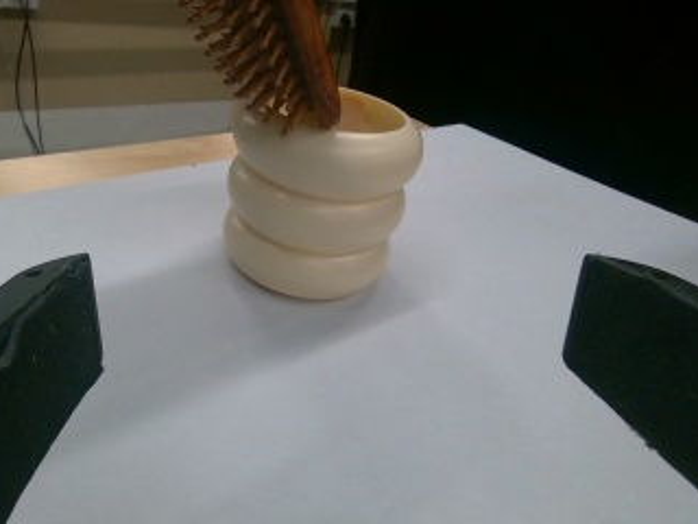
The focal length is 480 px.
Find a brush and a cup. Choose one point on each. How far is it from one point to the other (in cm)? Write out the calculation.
Brush: pixel (278, 49), depth: about 18.3 cm
Cup: pixel (321, 197), depth: about 23.4 cm
Offset in the image plane: about 5.5 cm
Depth offset = 23.4 - 18.3 = 5.1 cm
Total distance = sqrt(offset in the image plane^2 + depth offset^2) = sqrt(5.5^2 + 5.1^2) = 7.5 cm
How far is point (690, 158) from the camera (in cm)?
89.2
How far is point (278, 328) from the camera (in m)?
0.252
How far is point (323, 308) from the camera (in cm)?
27.1
